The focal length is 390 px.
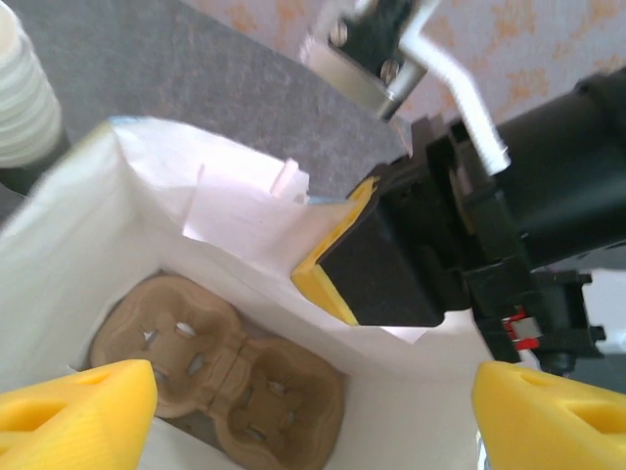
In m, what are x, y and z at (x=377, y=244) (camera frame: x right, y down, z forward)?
(0.026, 0.003, 0.145)

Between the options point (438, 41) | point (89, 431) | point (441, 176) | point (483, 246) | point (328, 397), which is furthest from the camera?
point (438, 41)

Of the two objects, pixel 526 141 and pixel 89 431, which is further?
pixel 526 141

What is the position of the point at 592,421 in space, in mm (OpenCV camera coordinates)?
(53, 35, 71)

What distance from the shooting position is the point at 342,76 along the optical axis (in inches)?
4.87

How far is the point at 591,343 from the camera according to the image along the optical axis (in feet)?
1.020

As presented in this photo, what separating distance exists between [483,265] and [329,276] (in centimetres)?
6.1

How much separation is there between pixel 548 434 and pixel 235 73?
557mm

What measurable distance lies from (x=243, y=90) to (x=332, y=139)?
0.140m

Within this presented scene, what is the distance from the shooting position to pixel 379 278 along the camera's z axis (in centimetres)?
15.3

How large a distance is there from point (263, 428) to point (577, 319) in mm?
290

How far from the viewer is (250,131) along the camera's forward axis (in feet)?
1.652

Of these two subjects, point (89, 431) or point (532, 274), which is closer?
point (89, 431)

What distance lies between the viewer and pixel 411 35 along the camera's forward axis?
0.113 metres

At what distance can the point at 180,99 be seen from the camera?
49.8cm

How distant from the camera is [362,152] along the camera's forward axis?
0.533 metres

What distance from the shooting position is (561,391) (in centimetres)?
7.3
